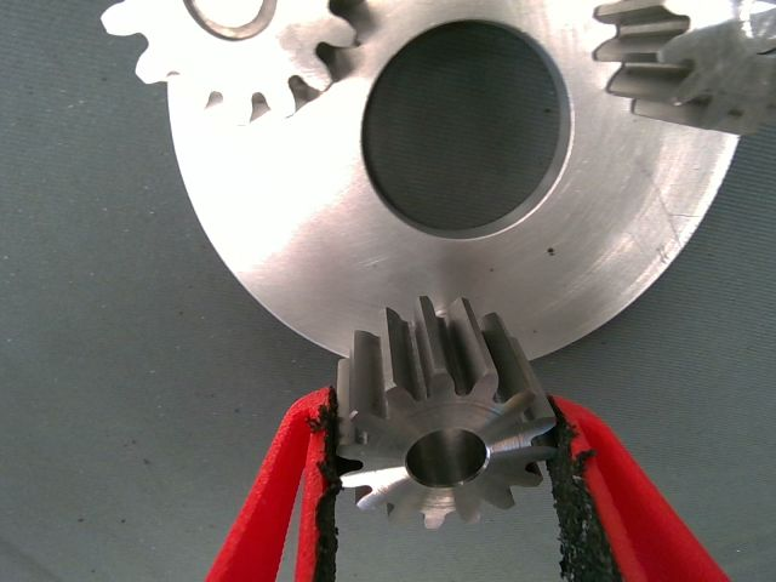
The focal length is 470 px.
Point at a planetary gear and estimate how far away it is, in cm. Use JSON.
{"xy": [443, 424], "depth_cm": 8.3}
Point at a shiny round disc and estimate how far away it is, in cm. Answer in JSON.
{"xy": [304, 232], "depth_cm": 11.9}
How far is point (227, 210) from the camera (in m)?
0.115
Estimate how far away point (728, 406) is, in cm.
16.5
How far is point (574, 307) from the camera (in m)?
0.134
